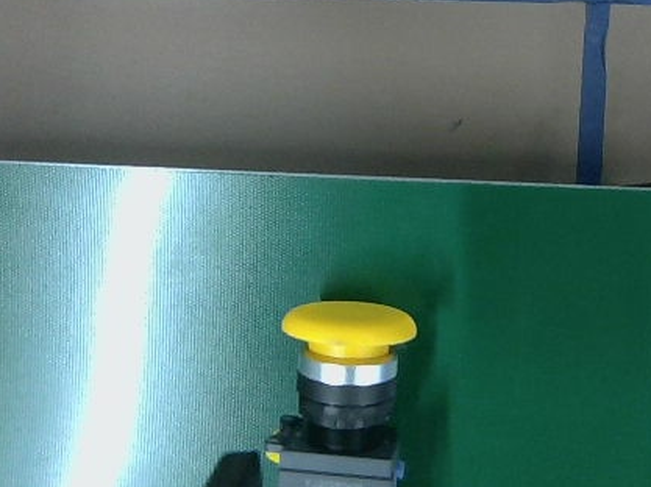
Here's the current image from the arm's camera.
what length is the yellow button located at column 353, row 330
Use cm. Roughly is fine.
about 4 centimeters
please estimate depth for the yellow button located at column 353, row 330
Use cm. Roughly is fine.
about 21 centimeters
